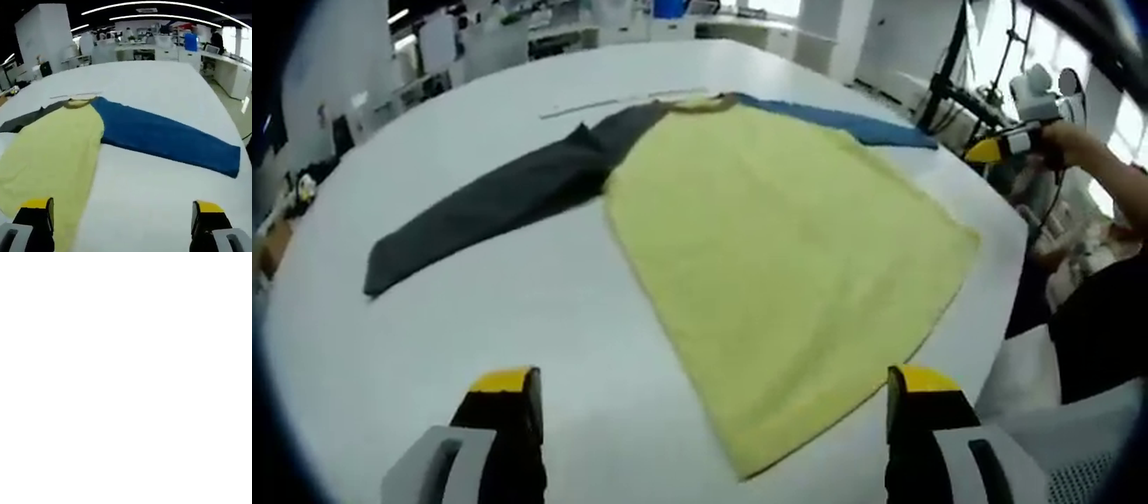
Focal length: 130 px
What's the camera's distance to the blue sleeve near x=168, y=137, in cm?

25.8

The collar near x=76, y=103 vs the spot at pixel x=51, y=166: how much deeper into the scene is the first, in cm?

20.4

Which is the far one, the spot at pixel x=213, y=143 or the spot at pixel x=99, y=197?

spot at pixel x=213, y=143

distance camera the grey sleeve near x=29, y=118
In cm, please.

41.8

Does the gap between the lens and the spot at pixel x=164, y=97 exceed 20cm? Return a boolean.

True

